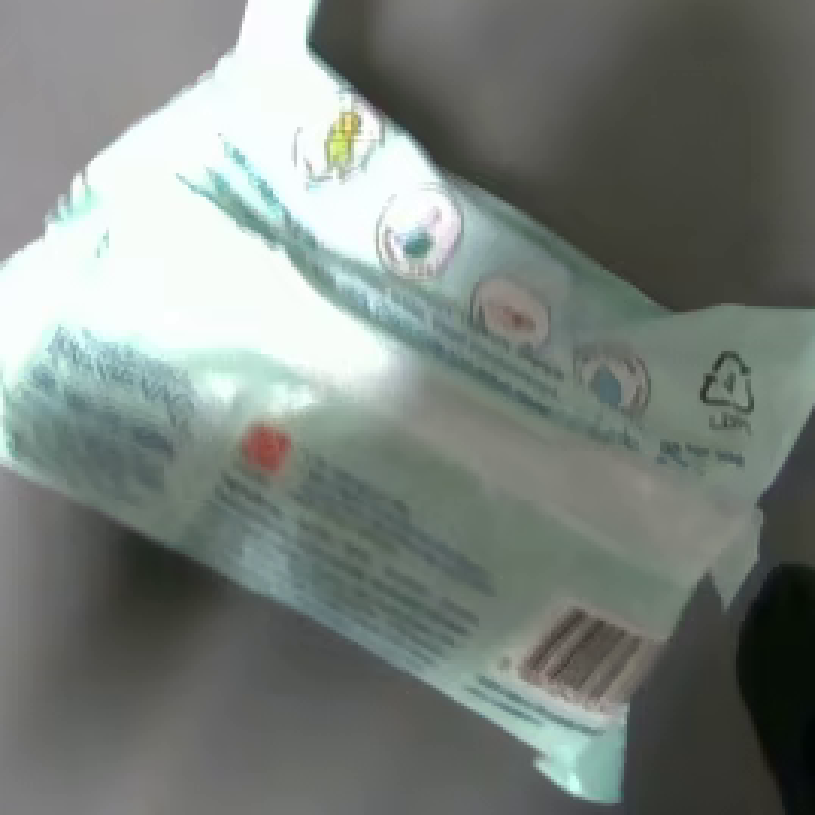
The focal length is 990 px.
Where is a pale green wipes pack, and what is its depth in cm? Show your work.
Pixel: (298, 359)
Edges: (89, 171), (752, 549)
Span in the image = sqrt((752 - 89)^2 + (549 - 171)^2) = 763 px
Real span: about 10.3 cm
Depth = focal length * real span / span in the image = 990 * 10.3 / 763 = 13.4 cm
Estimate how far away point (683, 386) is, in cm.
13.5
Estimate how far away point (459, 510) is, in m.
0.127
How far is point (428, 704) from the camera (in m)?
0.161
